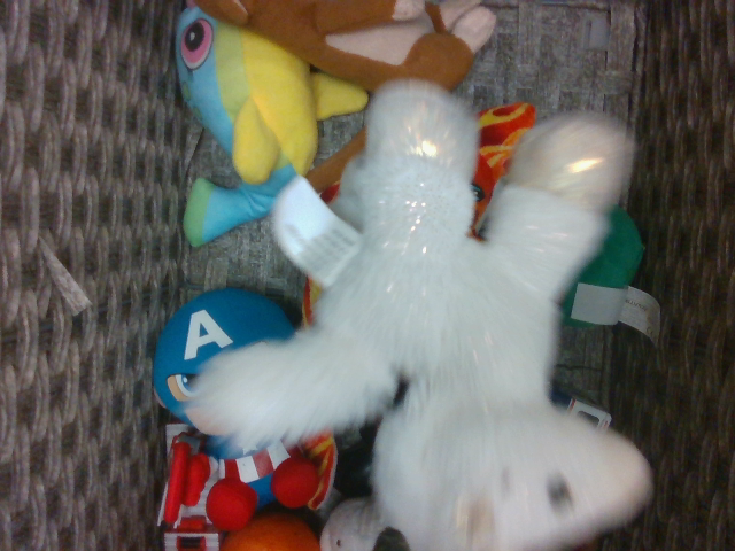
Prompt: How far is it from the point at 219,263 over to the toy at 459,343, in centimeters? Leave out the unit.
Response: 15.5

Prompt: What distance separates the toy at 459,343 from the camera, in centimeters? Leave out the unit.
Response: 16.0

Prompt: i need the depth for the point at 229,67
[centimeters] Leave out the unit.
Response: 23.4

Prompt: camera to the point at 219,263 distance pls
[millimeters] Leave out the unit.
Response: 290

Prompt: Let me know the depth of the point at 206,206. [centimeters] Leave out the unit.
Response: 27.4

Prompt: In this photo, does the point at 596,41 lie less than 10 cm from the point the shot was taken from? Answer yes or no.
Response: no

